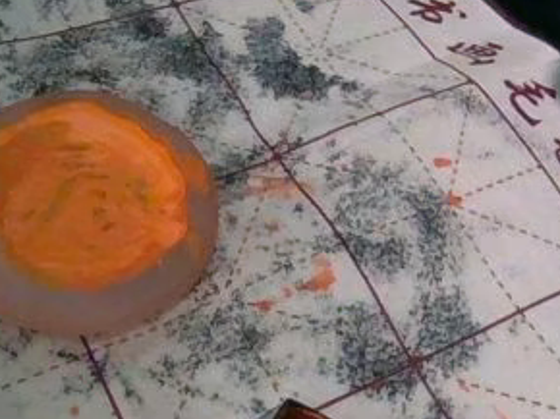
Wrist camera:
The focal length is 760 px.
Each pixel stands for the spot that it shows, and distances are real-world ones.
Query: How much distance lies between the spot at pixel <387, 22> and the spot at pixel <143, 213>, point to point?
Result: Approximately 169 millimetres.
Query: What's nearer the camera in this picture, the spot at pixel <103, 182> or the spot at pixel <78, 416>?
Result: The spot at pixel <78, 416> is nearer.
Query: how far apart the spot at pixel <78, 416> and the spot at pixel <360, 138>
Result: That's roughly 157 millimetres.
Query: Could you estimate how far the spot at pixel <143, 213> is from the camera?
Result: I'd estimate 263 millimetres.
